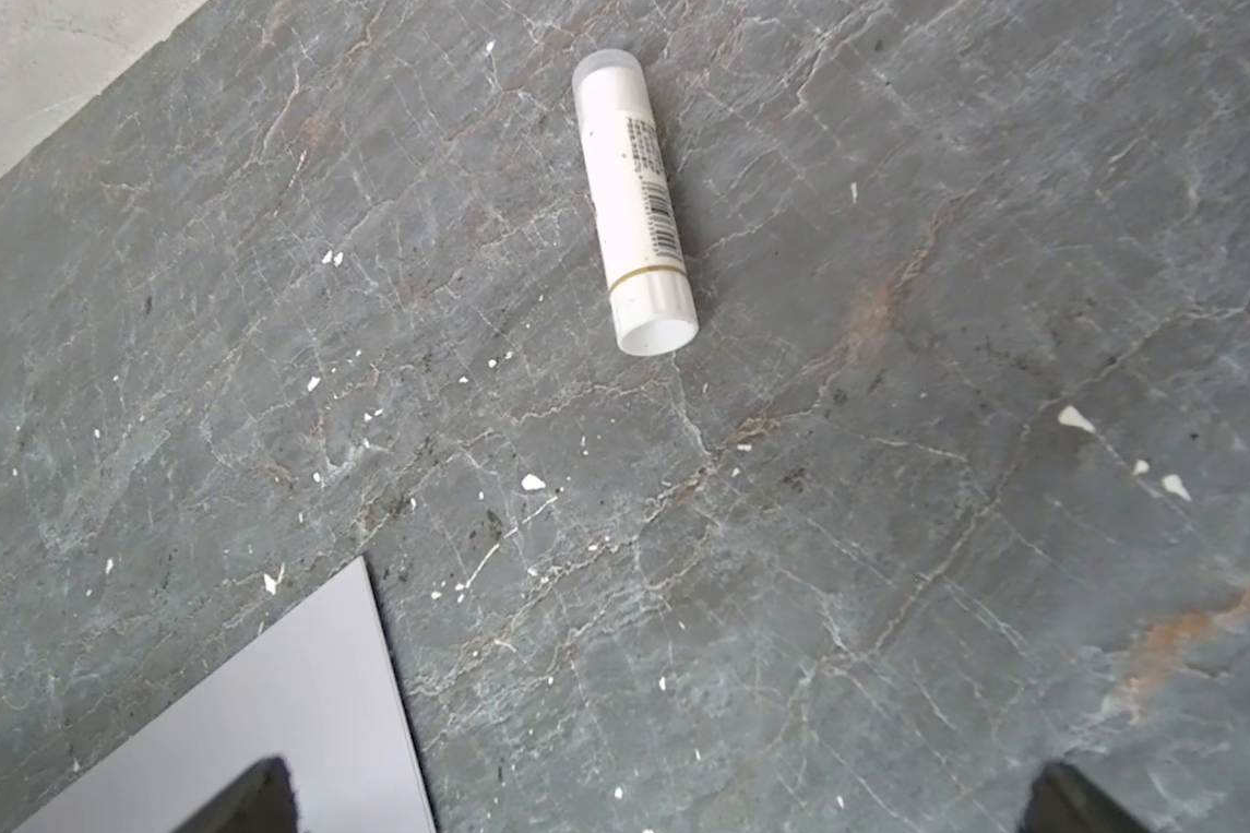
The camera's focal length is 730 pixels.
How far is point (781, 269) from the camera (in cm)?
22.6
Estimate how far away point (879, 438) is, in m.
0.20
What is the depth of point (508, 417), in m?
0.26
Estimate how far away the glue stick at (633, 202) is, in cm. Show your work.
Real span ≈ 10.0 cm
Opposite edges: (605, 50), (661, 353)
Span in pixels = sqrt((661 - 605)^2 + (353 - 50)^2) = 308 px
Depth = focal length * real span / span in pixels = 730 * 10.0 / 308 = 23.7 cm
